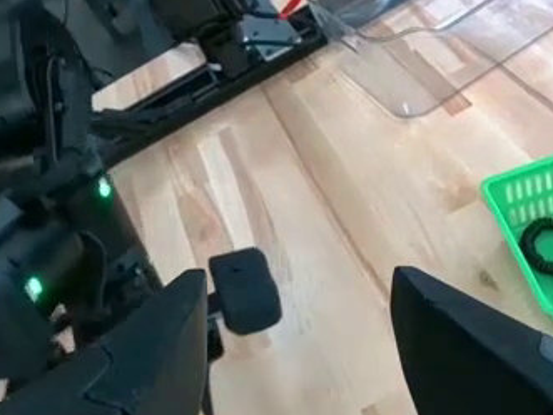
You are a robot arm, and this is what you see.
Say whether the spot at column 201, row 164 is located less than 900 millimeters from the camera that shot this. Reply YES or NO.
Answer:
YES
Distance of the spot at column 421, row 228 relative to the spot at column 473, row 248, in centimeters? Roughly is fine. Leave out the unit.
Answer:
5
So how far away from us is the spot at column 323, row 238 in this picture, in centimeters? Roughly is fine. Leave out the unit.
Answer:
49
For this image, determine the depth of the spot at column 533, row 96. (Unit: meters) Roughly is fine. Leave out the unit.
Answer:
0.50
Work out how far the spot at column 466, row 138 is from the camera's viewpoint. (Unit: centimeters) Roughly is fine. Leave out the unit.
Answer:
50
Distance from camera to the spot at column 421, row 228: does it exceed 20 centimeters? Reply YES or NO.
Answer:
YES
